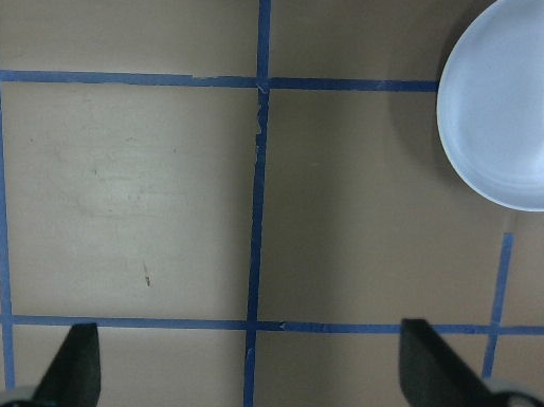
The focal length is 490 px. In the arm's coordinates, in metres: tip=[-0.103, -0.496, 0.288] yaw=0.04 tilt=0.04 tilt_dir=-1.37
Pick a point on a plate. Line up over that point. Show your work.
Plate: pixel (491, 90)
Where the gripper would land: (221, 167)
Gap right in the picture: about 0.242 m
Gap up in the picture: about 0.065 m
Picture right, in the arm's axes = (cos(yaw), sin(yaw)) = (cos(0.04), sin(0.04)) = (0.999, 0.040)
Picture up, in the arm's axes = (-sin(yaw), cos(yaw)) = (-0.040, 0.999)
Move = gap right * picture right + gap up * picture up = 0.242 * (0.999, 0.040) + 0.065 * (-0.040, 0.999) = (0.239, 0.075) m
New position = tip + move = (-0.103, -0.496) + (0.239, 0.075) = (0.136, -0.421) m
Length of the move = sqrt(0.239^2 + 0.075^2) = 0.250 m
Lined up to begin with (within 0.02 m)? 0.250 >= 0.02, so no
